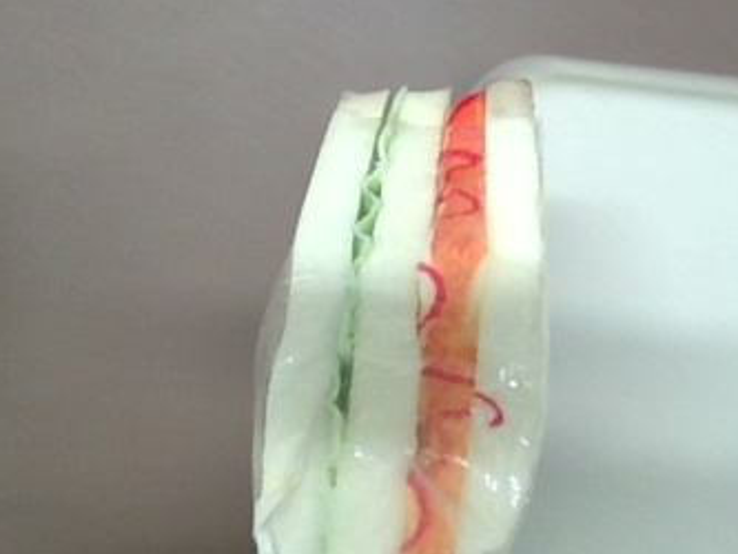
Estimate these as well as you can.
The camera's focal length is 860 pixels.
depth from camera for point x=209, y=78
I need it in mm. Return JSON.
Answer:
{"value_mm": 359}
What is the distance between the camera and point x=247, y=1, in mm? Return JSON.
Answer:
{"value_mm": 354}
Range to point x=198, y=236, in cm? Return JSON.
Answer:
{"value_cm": 36.7}
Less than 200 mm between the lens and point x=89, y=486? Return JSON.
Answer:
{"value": false}
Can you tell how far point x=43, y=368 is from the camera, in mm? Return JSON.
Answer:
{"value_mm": 378}
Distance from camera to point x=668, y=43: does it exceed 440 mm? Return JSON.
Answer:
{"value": false}
